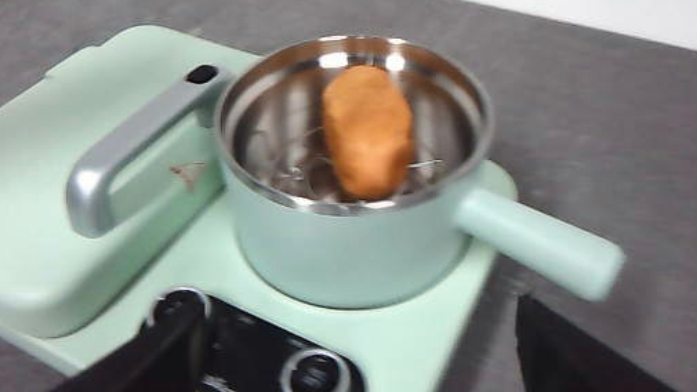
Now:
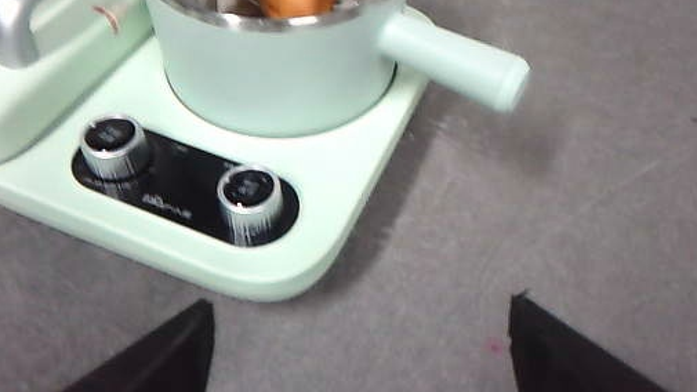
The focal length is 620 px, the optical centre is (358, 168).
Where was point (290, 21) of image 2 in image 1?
[366, 205]
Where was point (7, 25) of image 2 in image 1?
[86, 197]
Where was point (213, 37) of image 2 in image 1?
[284, 217]
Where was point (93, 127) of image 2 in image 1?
[160, 301]
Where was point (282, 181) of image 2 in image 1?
[349, 366]
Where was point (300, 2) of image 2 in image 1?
[375, 172]
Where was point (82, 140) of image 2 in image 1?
[149, 315]
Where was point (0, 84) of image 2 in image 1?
[74, 254]
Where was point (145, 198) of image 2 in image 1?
[208, 379]
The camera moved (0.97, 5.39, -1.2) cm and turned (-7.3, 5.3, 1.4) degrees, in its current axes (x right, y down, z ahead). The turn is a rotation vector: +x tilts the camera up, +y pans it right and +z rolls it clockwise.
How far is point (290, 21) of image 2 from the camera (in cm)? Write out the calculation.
In image 1: (366, 205)
Lens distortion: small
Corrected for the turn = (366, 205) rotated by (7.3, -5.3, -1.4) degrees = (308, 126)
Parallax in y = 126 - 21 = 105 px
Pixels from centre = 126 - 168 = -42 px
Depth = (focal length · move down - pixels from centre · move ahead) / parallax = (620 · 5.39 - (-42) · (-1.2)) / 105 = (3341.8 - 50.4) / 105 = 3291.4 / 105 = 31.3 cm
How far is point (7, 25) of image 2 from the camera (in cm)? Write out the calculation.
In image 1: (86, 197)
Lens distortion: small
Corrected for the turn = (86, 197) rotated by (7.3, -5.3, -1.4) degrees = (14, 125)
Parallax in y = 125 - 25 = 100 px
Pixels from centre = 125 - 168 = -43 px
Depth = (focal length · move down - pixels from centre · move ahead) / parallax = (620 · 5.39 - (-43) · (-1.2)) / 100 = (3341.8 - 51.6) / 100 = 3290.2 / 100 = 32.9 cm
